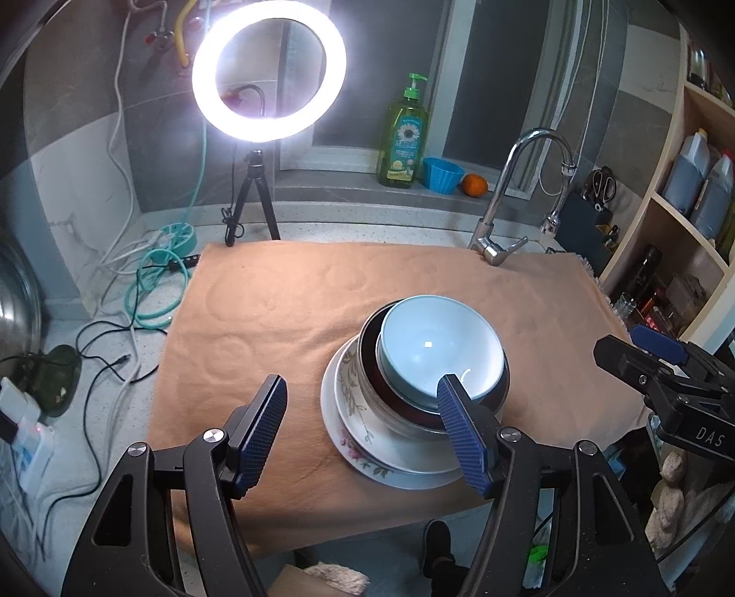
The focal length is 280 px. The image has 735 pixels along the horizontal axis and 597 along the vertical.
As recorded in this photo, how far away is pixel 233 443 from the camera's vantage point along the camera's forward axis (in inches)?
2.76

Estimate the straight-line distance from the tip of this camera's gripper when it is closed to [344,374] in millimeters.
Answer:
155

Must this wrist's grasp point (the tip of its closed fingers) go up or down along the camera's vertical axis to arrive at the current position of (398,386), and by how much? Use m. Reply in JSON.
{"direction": "down", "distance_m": 0.024}

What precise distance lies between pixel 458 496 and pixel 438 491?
0.090 ft

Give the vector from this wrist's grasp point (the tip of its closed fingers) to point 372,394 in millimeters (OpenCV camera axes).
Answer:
(7, 34, 80)

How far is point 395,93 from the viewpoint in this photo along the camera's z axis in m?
0.555

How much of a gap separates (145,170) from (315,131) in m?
0.425

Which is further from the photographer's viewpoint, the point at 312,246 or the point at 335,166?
the point at 335,166

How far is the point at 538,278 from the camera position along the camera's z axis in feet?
1.761

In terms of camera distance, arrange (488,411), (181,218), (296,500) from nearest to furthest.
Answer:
(488,411) → (296,500) → (181,218)

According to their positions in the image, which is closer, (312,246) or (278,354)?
(278,354)

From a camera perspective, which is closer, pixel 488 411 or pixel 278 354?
pixel 488 411

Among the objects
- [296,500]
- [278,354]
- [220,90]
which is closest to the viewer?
[296,500]

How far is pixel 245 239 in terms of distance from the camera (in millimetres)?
549

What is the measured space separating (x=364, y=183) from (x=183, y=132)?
439 millimetres

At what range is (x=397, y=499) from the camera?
23.3 cm

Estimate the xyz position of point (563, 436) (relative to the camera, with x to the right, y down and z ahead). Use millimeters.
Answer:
(284, 187, 293)

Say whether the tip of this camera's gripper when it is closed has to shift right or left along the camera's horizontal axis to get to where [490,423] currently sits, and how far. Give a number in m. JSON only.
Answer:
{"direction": "right", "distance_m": 0.042}

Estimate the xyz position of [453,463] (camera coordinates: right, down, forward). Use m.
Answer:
(0.083, 0.145, 0.220)

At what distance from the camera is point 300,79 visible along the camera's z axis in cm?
47.7

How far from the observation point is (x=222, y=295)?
0.383 metres

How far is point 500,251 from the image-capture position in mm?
512

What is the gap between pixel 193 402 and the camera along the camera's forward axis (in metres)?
0.266

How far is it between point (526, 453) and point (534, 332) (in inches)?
17.26

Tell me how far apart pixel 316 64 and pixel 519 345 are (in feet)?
2.326

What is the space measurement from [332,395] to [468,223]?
601 mm

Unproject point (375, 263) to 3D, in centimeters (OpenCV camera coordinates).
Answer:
(2.2, -7.3, 48.7)
